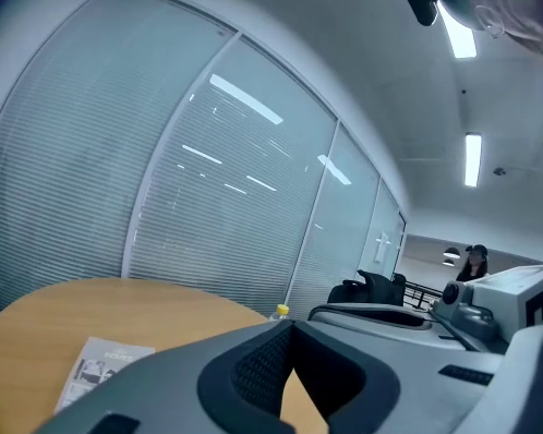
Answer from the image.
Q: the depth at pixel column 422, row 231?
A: Pixel column 422, row 231 lies at roughly 270.9 cm from the camera.
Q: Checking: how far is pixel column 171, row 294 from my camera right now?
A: In this image, the depth of pixel column 171, row 294 is roughly 65.6 cm.
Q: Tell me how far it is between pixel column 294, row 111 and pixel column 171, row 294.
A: Straight-line distance, pixel column 294, row 111 to pixel column 171, row 294: 139.2 cm.
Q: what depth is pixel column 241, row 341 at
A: Pixel column 241, row 341 lies at roughly 7.1 cm from the camera.
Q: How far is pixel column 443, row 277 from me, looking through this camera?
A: Relative to the camera, pixel column 443, row 277 sits at a depth of 290.6 cm.
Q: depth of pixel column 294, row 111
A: Pixel column 294, row 111 sits 115.3 cm from the camera.
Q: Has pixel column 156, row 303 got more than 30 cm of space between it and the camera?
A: Yes.
